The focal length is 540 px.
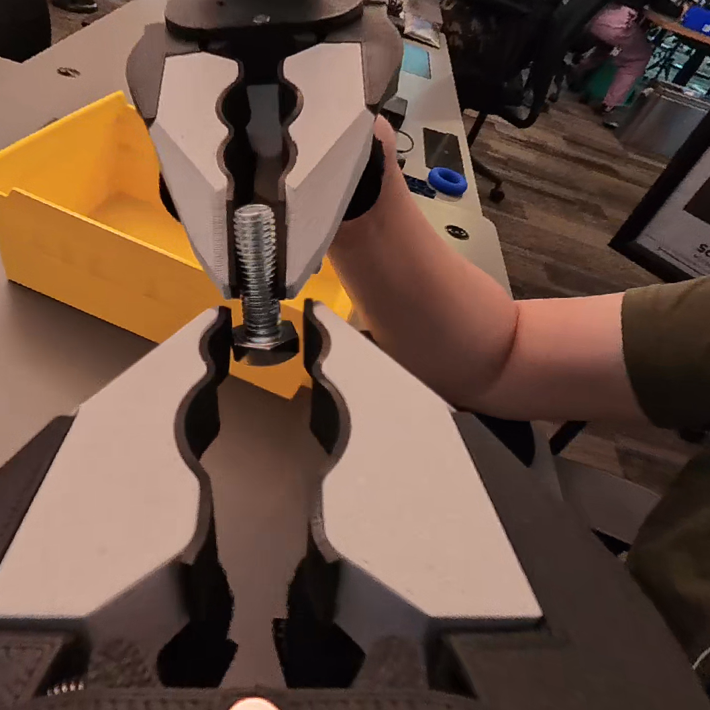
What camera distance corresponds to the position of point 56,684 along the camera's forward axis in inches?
2.14

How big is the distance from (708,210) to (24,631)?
2.957 ft

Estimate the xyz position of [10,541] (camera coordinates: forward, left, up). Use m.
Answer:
(0.066, 0.047, -0.025)

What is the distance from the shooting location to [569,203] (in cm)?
300.8

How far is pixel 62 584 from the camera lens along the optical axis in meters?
0.062

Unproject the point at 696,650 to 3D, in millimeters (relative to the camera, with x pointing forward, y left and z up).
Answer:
(378, -205, -185)

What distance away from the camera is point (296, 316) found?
0.365m

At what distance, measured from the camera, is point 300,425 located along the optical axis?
1.413 feet

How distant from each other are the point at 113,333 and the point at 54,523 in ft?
1.282

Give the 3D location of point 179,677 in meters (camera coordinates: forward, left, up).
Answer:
(0.277, 0.098, -0.173)

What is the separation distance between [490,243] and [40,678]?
0.778m

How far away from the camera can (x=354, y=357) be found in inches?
4.37

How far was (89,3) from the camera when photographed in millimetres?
2778

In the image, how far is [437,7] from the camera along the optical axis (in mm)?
1917

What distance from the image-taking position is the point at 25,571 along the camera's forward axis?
0.062 meters
